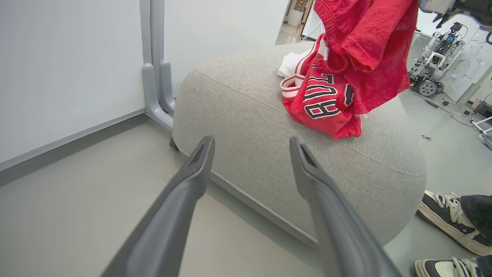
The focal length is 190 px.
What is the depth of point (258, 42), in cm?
115.4
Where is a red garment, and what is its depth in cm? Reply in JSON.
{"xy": [356, 58], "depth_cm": 25.6}
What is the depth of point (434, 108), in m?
2.190
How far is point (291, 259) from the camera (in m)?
0.458
